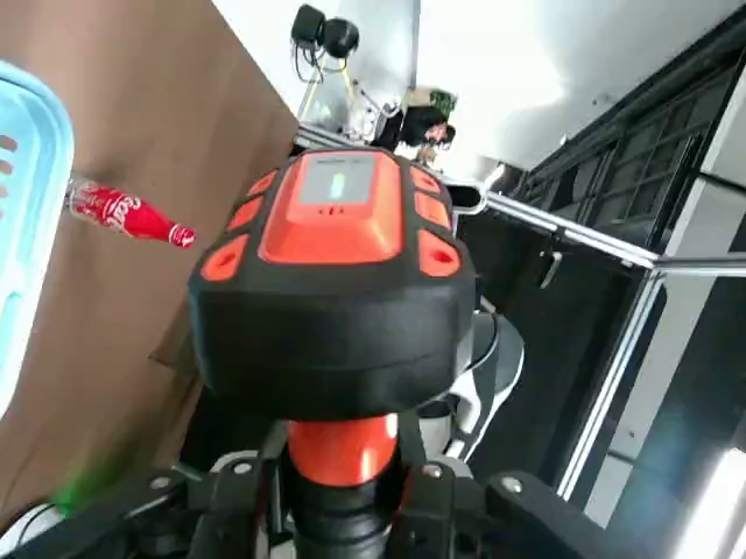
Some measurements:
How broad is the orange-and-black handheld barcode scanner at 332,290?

Around 6.6 centimeters across.

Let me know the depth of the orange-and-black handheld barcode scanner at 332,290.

9.0 centimeters.

